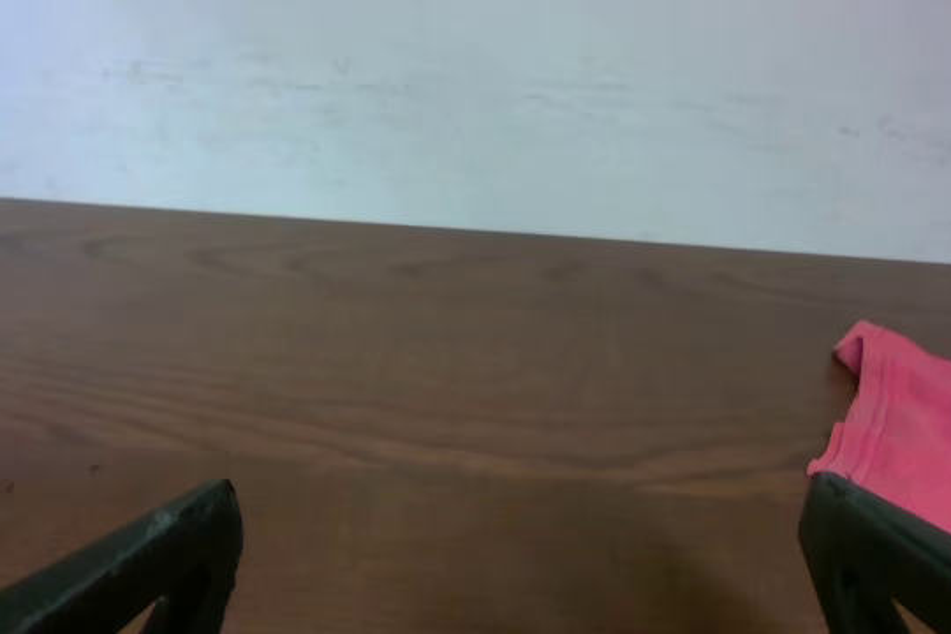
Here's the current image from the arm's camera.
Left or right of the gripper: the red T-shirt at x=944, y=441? right
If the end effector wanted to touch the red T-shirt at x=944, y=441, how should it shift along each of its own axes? 0.263 m right, 0.145 m down and 0.216 m forward
